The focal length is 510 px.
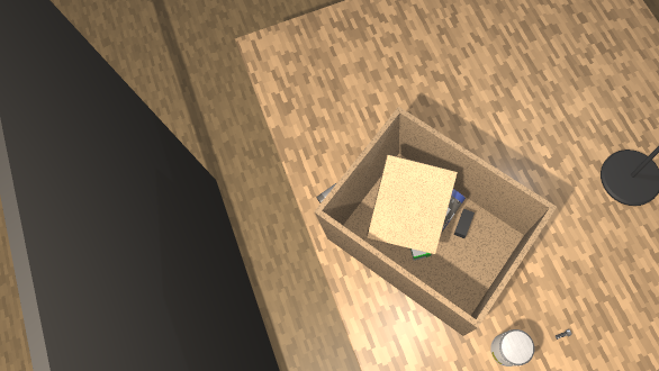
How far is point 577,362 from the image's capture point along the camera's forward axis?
3.569ft

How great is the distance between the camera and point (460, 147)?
107.0 cm

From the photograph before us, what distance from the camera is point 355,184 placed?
1.157 metres

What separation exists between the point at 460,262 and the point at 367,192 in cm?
28.8

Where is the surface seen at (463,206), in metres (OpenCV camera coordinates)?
(0.337, 0.052, 1.246)

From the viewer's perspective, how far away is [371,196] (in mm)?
1286

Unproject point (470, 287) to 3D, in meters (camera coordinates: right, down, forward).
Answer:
(0.335, 0.242, 1.175)

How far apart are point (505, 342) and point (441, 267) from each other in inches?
9.55

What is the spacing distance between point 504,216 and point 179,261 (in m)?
0.820

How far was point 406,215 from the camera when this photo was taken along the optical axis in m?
1.081

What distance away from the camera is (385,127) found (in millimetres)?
1108

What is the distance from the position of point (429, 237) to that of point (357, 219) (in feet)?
0.782

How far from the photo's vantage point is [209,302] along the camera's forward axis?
144.2 cm

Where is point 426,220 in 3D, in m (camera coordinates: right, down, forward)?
(0.210, 0.076, 1.078)

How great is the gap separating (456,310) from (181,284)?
2.242 feet

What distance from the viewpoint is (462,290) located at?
117.4 cm

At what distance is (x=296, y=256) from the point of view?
2092mm
